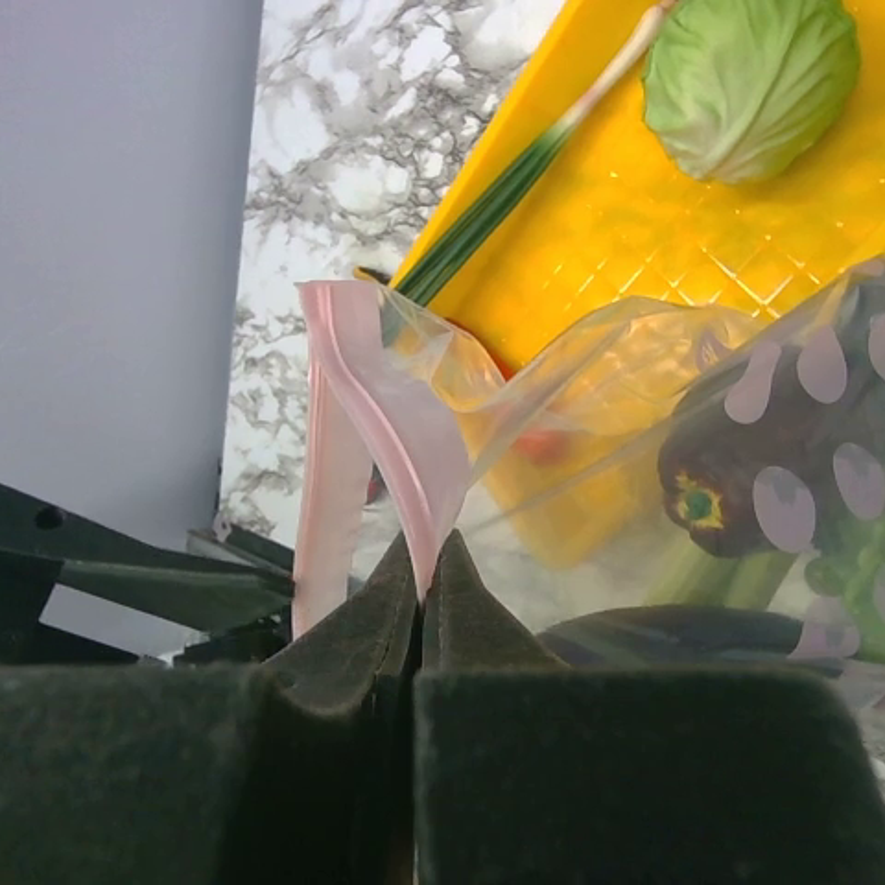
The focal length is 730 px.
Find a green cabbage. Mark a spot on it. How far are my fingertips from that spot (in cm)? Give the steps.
Where the fingertips would meet: at (432, 542), depth ≈ 14.9 cm
Green cabbage: at (749, 78), depth ≈ 33.2 cm
Forward = object depth - fingertip depth = 33.2 - 14.9 = 18.3 cm
Right of the fingertips ≈ 13.9 cm
Down from the fingertips ≈ -19.0 cm
Total distance = sqrt(forward^2 + right^2 + down^2) = sqrt(18.3^2 + 13.9^2 + (-19.0)^2) = 29.8 cm
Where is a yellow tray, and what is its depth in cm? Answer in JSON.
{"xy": [614, 225], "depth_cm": 47.3}
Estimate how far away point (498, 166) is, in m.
0.483
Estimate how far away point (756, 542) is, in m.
0.237
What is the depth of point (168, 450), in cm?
82.5
